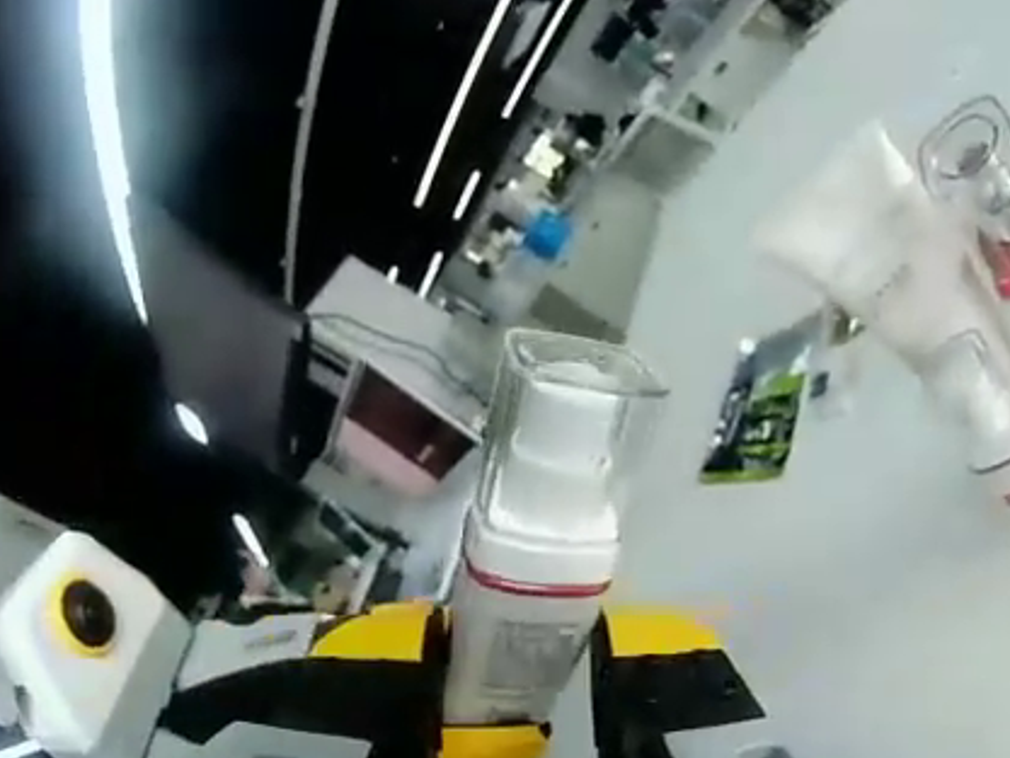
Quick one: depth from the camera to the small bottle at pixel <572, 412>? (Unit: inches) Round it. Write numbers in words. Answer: Three inches.
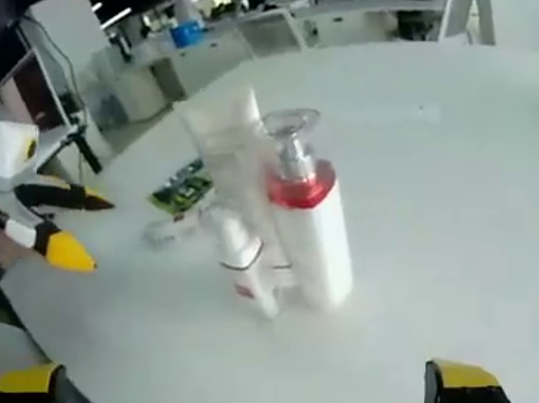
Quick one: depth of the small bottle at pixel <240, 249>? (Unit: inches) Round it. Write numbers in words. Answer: Eight inches.
